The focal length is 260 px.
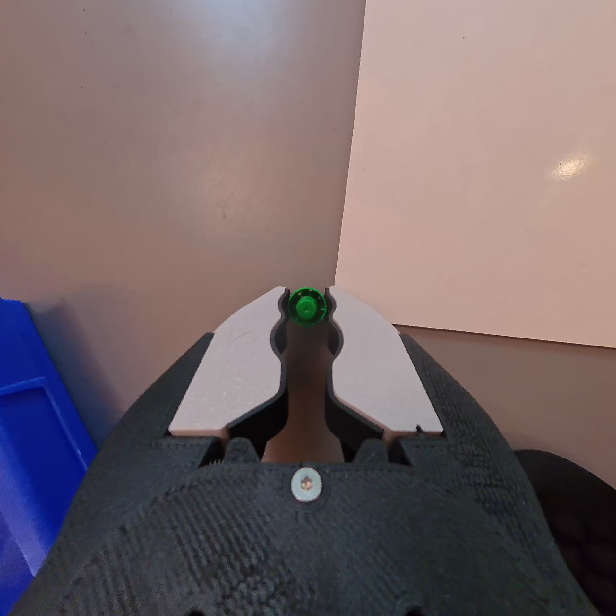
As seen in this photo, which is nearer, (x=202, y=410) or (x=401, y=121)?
(x=202, y=410)

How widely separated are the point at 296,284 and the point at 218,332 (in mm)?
63

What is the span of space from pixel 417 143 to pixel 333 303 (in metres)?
0.103

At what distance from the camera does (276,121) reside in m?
0.145

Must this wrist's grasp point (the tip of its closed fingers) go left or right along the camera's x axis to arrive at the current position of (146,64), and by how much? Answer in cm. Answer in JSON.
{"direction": "left", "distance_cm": 9.4}

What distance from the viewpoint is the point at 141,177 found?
0.152 meters

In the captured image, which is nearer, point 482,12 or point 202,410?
point 202,410

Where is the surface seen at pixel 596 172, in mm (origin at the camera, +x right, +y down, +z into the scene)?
(150, -71, 134)

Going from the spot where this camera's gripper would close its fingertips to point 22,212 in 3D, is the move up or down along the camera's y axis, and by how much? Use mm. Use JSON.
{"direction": "up", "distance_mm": 49}

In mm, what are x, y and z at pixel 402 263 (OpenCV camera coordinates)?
(52, -25, 143)

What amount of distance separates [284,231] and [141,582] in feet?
0.452

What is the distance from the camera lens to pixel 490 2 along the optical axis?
0.444 ft

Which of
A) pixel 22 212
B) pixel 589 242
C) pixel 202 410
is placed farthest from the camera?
pixel 22 212

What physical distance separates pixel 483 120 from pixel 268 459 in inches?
8.76

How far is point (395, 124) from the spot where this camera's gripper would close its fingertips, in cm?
10.3

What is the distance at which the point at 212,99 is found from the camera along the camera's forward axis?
5.82 inches

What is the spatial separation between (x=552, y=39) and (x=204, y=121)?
190mm

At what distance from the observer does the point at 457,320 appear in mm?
141

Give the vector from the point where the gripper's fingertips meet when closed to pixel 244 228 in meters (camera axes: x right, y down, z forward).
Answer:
(-0.036, -0.037, 0.004)

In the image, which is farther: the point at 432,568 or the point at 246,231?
the point at 246,231

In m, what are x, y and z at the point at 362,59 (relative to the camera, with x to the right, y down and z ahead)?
(0.029, -0.136, 0.141)

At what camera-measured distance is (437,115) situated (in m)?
0.139

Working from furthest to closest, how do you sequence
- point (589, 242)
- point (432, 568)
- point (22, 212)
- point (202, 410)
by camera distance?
point (22, 212) > point (589, 242) > point (202, 410) > point (432, 568)

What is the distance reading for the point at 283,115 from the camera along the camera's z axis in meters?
0.145

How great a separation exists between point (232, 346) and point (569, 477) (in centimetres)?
17.4

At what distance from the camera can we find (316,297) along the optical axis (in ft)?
0.402

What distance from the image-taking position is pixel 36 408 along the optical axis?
0.123 m
